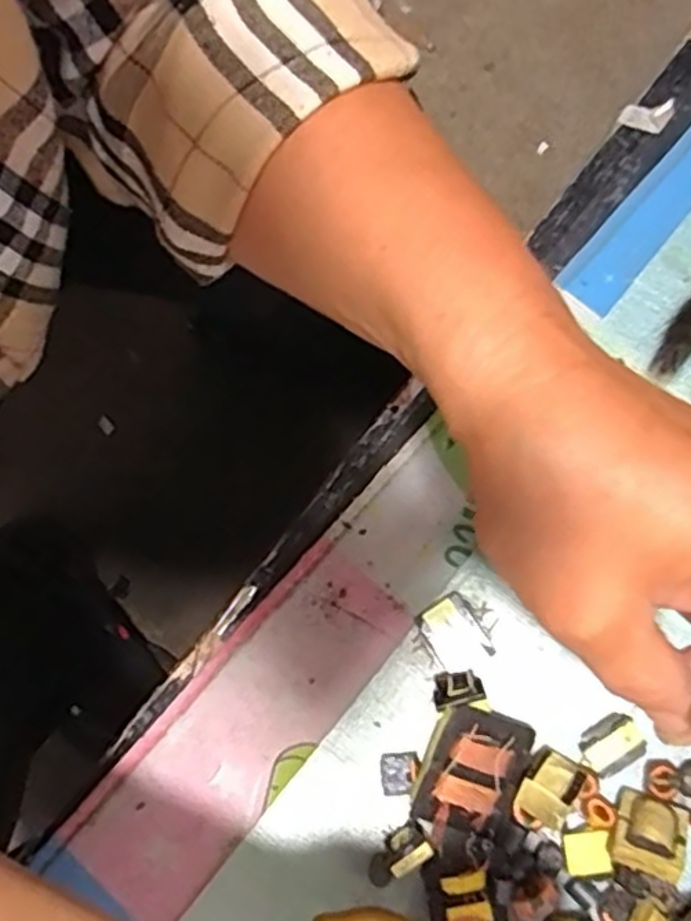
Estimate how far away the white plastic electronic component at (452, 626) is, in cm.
43.6
